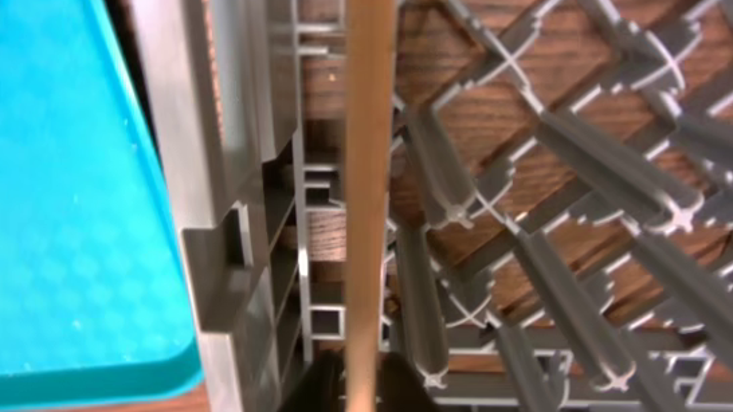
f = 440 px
Is it point [14, 403] or point [274, 141] that's farther from the camera? Answer in a sentence.
Answer: My answer is point [14, 403].
From this vantage point, how far off is point [686, 324]? Use metres. Tell me briefly.
Answer: Around 0.211 metres.
depth of point [121, 82]
Use metres. Answer in a sentence.
Answer: I'd estimate 0.166 metres.
